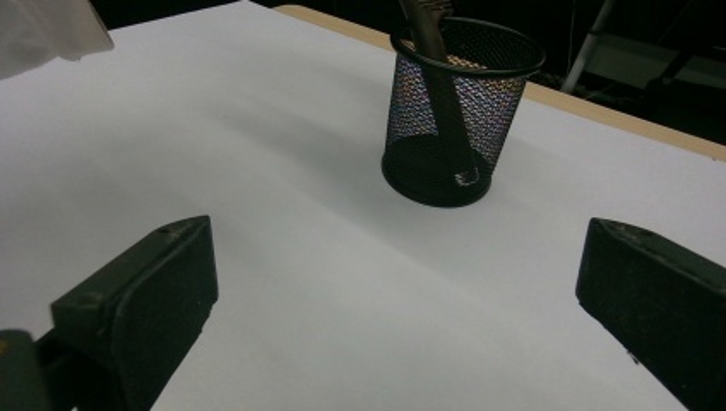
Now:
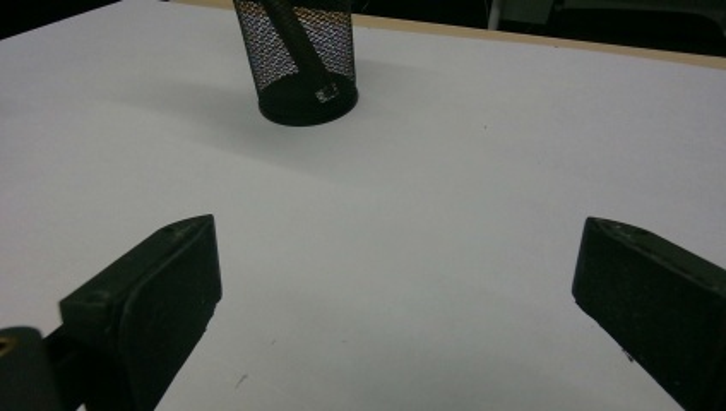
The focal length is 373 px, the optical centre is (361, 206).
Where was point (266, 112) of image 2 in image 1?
[389, 175]
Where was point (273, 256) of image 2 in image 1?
[400, 382]
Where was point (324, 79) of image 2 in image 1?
[467, 160]
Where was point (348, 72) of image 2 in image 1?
[492, 158]
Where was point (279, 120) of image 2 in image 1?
[403, 191]
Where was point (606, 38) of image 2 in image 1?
[715, 124]
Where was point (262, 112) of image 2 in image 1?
[385, 173]
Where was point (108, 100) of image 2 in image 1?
[219, 119]
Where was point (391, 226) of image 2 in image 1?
[537, 375]
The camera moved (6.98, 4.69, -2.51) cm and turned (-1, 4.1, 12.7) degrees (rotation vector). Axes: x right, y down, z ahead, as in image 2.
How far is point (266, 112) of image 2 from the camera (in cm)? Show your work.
Same point in image 1: (389, 175)
Lens distortion: small
Corrected for the turn = (389, 175) rotated by (1, -4.1, -12.7) degrees = (354, 166)
Shift in x = 354 − 266 = 88 px
Pixels from centre = 354 − 361 = -7 px
Depth = (focal length × move right − pixels from centre × move ahead) ÷ shift = (373 × 6.98 − (-7) × (-2.51)) ÷ 88 = (2603.54 − 17.57) ÷ 88 = 2585.97 ÷ 88 = 29.4 cm
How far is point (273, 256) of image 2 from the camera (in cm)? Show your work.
Same point in image 1: (400, 382)
Lens distortion: small
Corrected for the turn = (400, 382) rotated by (1, -4.1, -12.7) degrees = (410, 363)
Shift in x = 410 − 273 = 137 px
Pixels from centre = 410 − 361 = 49 px
Depth = (focal length × move right − pixels from centre × move ahead) ÷ shift = (373 × 6.98 − 49 × (-2.51)) ÷ 137 = (2603.54 − (-122.99)) ÷ 137 = 2726.53 ÷ 137 = 19.9 cm
